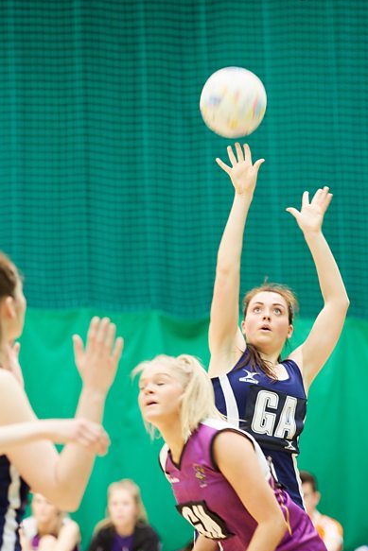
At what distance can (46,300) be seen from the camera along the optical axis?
19797 millimetres

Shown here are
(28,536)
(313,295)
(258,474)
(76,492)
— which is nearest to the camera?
(76,492)

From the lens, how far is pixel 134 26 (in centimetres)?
2109

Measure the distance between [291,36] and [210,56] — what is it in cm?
88

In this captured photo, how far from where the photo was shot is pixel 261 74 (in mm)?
20410

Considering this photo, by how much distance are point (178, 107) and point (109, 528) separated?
19.1 ft

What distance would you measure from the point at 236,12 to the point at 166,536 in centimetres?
585

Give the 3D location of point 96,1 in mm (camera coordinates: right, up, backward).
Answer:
(-941, 2965, -21230)

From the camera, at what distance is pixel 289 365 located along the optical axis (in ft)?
28.9

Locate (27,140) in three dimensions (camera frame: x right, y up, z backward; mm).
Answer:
(-1652, 1432, -20802)

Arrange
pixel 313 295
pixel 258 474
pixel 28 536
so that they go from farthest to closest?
pixel 313 295 > pixel 28 536 > pixel 258 474

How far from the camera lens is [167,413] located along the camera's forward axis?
7.41 metres

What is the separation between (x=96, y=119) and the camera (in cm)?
2069

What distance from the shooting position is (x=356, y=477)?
18374mm

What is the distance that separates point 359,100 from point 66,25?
11.0 ft

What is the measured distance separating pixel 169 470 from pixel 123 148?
43.2ft

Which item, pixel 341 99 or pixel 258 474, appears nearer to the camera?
pixel 258 474

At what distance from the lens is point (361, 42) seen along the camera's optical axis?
20331 mm

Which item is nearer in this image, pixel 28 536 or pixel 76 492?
pixel 76 492

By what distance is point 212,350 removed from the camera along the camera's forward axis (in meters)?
8.96

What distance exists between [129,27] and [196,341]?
13.0ft

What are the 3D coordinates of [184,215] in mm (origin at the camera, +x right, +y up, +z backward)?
(10, 621, -20168)

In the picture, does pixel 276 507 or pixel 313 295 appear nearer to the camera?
pixel 276 507
